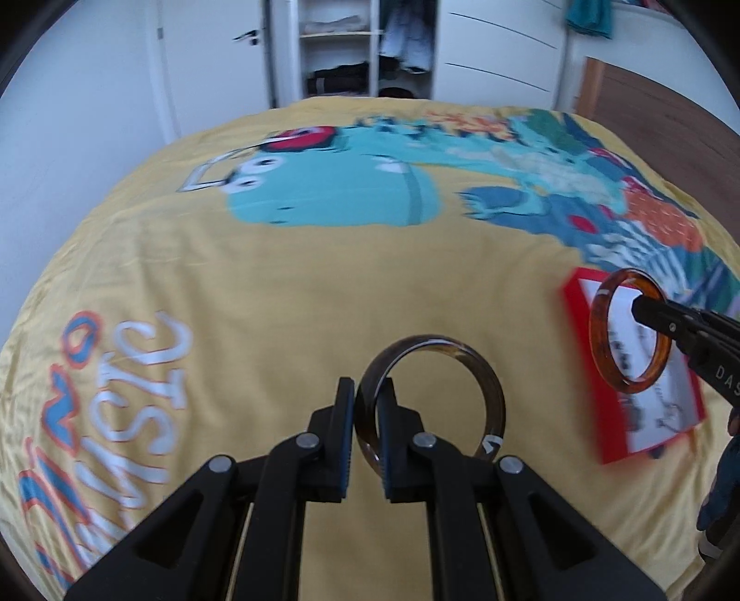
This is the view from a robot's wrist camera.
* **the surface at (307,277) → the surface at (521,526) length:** 26 centimetres
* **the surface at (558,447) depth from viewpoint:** 17 centimetres
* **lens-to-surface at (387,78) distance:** 113 centimetres
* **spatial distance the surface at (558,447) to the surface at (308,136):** 68 centimetres
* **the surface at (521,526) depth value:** 4 centimetres
